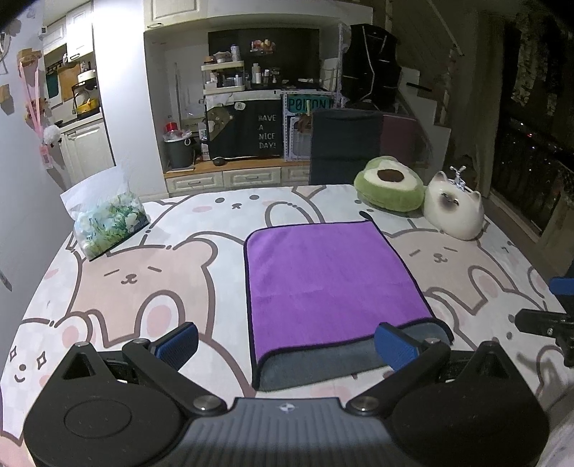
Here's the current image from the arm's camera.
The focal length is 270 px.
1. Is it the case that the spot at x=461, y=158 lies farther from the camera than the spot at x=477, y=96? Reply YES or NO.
YES
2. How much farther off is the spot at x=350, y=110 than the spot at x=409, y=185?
My estimate is 57.8 centimeters.
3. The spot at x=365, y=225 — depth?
Roughly 55.8 centimeters.
